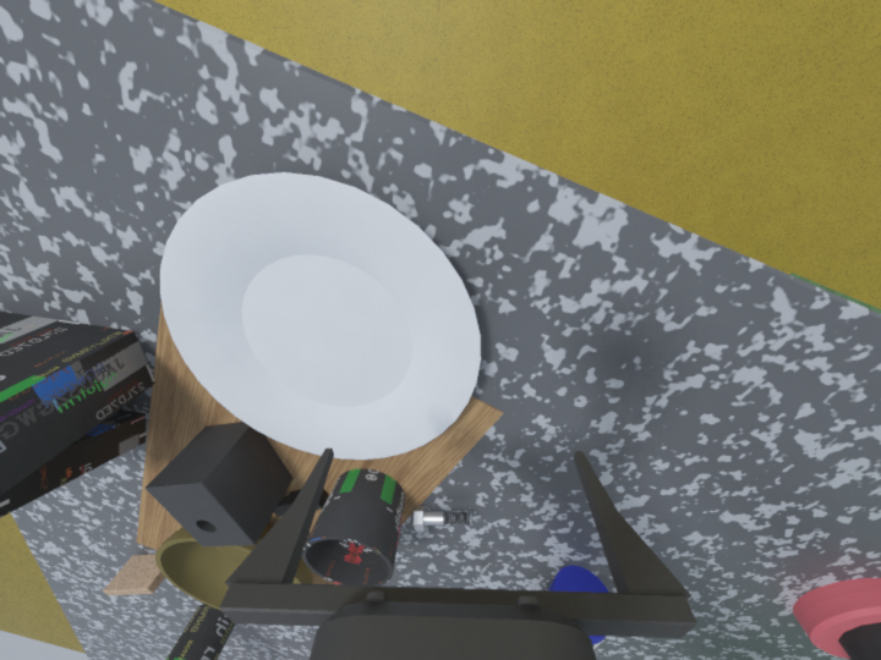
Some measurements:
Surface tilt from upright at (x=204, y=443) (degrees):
0
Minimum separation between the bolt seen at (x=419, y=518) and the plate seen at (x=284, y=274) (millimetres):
71
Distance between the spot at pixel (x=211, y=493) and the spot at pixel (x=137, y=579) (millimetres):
279
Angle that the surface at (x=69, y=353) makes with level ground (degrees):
90
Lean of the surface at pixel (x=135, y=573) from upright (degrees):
0
